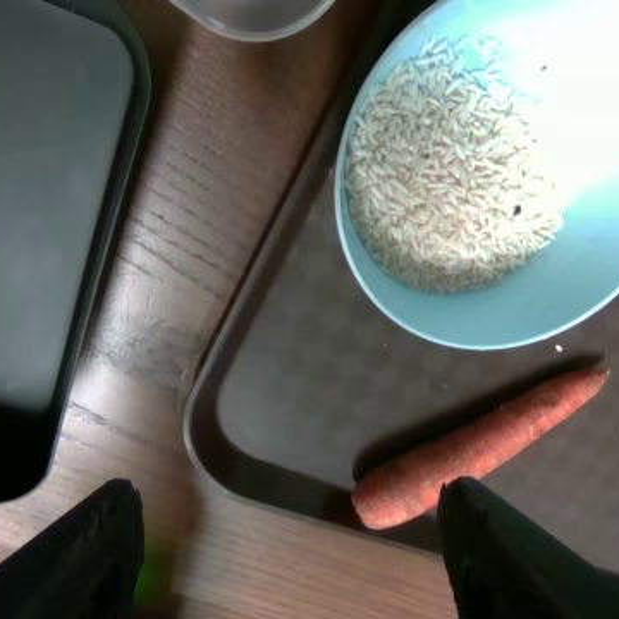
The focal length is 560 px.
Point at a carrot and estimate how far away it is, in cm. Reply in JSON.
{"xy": [394, 496], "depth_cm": 25.3}
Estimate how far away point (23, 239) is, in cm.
21.2
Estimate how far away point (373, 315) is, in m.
0.242
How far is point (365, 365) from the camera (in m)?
0.252
